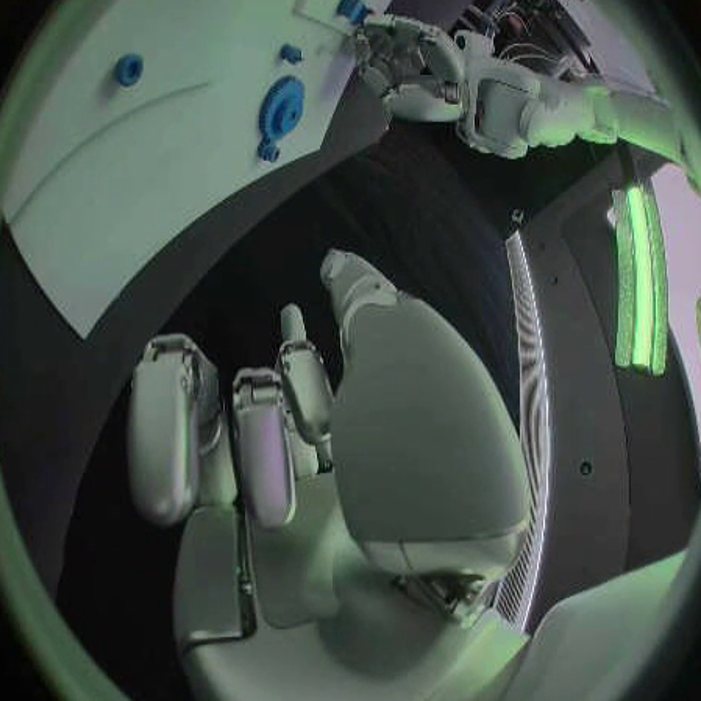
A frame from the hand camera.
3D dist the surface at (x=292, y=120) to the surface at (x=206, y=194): 10.9 cm
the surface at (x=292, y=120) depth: 16.8 cm
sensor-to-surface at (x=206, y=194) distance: 15.5 cm
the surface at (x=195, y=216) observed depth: 15.8 cm
